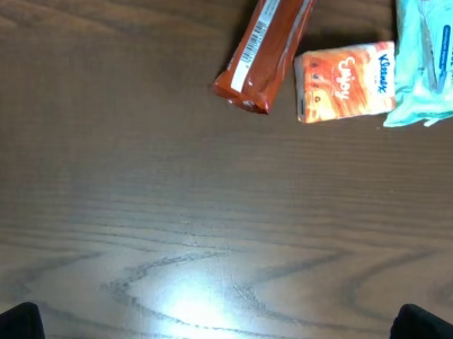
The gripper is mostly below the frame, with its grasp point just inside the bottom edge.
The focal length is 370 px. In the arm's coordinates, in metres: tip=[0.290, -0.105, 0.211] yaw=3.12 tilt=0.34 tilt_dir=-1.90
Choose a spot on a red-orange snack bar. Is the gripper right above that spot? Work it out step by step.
Red-orange snack bar: pixel (265, 48)
Going straight down, the gripper lands at: (188, 199)
Error right in the image ≈ 0.057 m
Error up in the image ≈ 0.119 m
Image right, in the arm's axes = (cos(yaw), sin(yaw)) = (cos(3.12), sin(3.12)) = (-1.000, 0.022)
Image up, in the arm's axes = (-sin(yaw), cos(yaw)) = (-0.022, -1.000)
Move = error right * image right + error up * image up = 0.057 * (-1.000, 0.022) + 0.119 * (-0.022, -1.000) = (-0.060, -0.118) m
Goal = tip + move = (0.290, -0.105) + (-0.060, -0.118) = (0.230, -0.223) m
Length of the move = sqrt((-0.060)^2 + (-0.118)^2) = 0.132 m
Lined up (within 0.02 m)? 0.132 >= 0.02, so no
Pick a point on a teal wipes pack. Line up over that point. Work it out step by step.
Teal wipes pack: pixel (437, 54)
Going straight down, the gripper lands at: (188, 199)
Error right in the image ≈ 0.187 m
Error up in the image ≈ 0.116 m
Image right, in the arm's axes = (cos(yaw), sin(yaw)) = (cos(3.12), sin(3.12)) = (-1.000, 0.022)
Image up, in the arm's axes = (-sin(yaw), cos(yaw)) = (-0.022, -1.000)
Move = error right * image right + error up * image up = 0.187 * (-1.000, 0.022) + 0.116 * (-0.022, -1.000) = (-0.190, -0.112) m
Goal = tip + move = (0.290, -0.105) + (-0.190, -0.112) = (0.100, -0.217) m
Length of the move = sqrt((-0.190)^2 + (-0.112)^2) = 0.221 m
Lined up already (within 0.02 m)? 0.221 >= 0.02, so no
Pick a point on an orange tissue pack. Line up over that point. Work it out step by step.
Orange tissue pack: pixel (345, 83)
Going straight down, the gripper lands at: (188, 199)
Error right in the image ≈ 0.119 m
Error up in the image ≈ 0.095 m
Image right, in the arm's axes = (cos(yaw), sin(yaw)) = (cos(3.12), sin(3.12)) = (-1.000, 0.022)
Image up, in the arm's axes = (-sin(yaw), cos(yaw)) = (-0.022, -1.000)
Move = error right * image right + error up * image up = 0.119 * (-1.000, 0.022) + 0.095 * (-0.022, -1.000) = (-0.121, -0.092) m
Goal = tip + move = (0.290, -0.105) + (-0.121, -0.092) = (0.169, -0.197) m
Length of the move = sqrt((-0.121)^2 + (-0.092)^2) = 0.152 m
Lined up already (within 0.02 m)? 0.152 >= 0.02, so no
